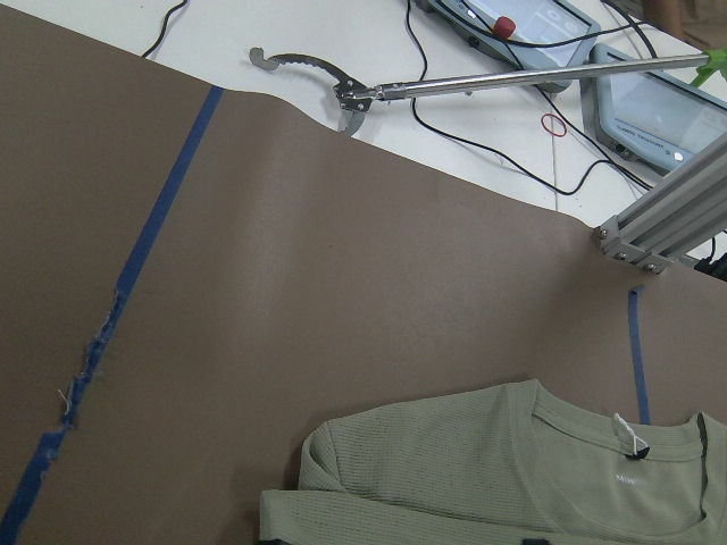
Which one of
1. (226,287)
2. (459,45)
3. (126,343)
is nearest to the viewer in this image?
(126,343)

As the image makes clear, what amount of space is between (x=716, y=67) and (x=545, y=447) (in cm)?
77.9

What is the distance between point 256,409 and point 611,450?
263 millimetres

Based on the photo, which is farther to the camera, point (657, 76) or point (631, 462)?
point (657, 76)

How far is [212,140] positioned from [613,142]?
0.598 metres

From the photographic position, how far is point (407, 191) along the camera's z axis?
44.7 cm

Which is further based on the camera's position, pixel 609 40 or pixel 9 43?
pixel 609 40

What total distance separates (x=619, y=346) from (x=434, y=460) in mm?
208

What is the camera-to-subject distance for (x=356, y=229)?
0.409m

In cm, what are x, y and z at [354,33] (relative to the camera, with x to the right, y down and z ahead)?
(-1.2, -31.9, 69.6)

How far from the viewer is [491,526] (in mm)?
330

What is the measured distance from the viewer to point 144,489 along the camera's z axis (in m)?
0.279

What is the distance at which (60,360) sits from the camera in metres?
0.295

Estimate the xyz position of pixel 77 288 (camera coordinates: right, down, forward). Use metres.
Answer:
(-0.172, 0.008, 0.317)

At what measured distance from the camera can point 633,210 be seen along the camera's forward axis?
0.466 m

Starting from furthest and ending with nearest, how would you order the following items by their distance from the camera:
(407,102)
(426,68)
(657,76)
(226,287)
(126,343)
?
(657,76) → (426,68) → (407,102) → (226,287) → (126,343)

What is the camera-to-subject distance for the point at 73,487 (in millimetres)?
269

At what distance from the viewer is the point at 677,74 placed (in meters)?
0.907

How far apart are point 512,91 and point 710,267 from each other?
0.349 meters

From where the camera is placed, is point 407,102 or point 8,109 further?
point 407,102

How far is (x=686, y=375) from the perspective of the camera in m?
0.457

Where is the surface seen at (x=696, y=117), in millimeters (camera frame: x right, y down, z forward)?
(539, -256, 851)

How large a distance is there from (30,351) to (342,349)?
0.183 m
